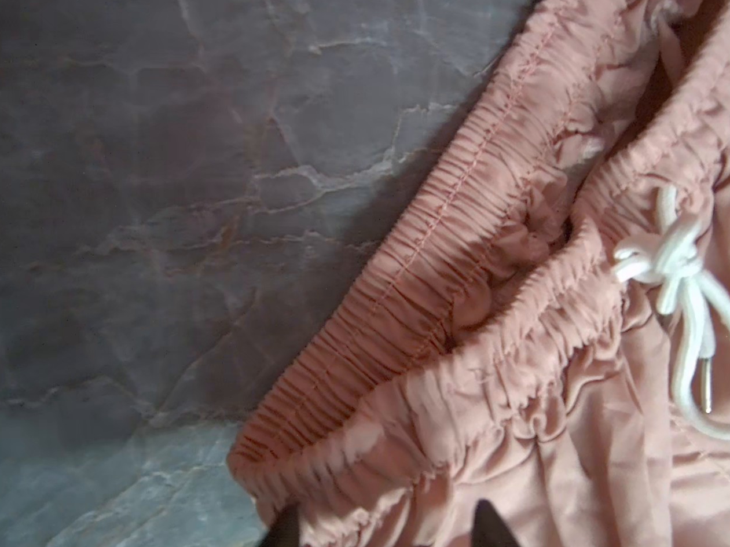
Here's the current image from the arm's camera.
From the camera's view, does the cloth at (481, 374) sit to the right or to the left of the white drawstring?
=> left
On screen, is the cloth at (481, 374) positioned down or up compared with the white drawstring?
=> down
